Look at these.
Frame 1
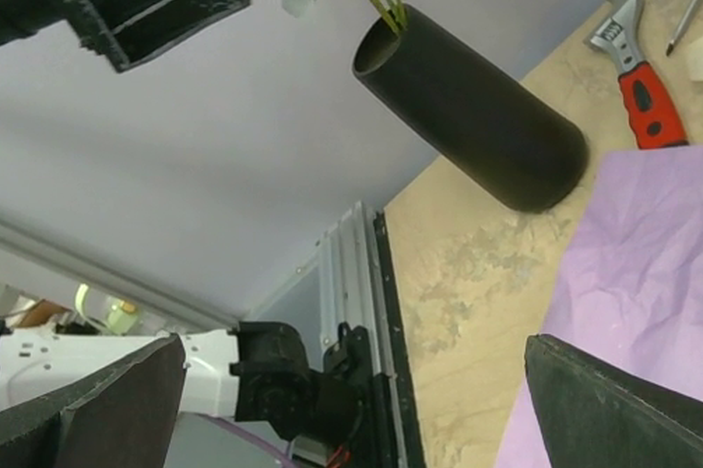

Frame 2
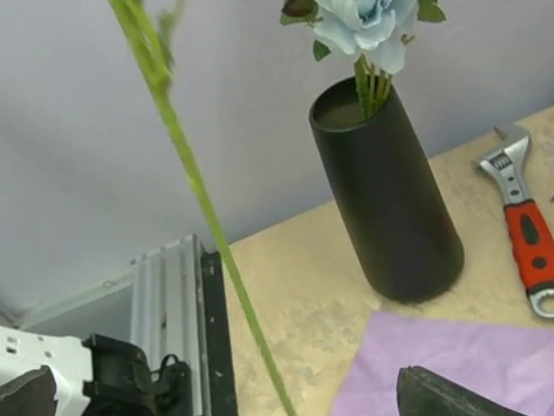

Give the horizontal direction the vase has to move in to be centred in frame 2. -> left
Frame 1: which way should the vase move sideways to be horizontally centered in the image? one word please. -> left
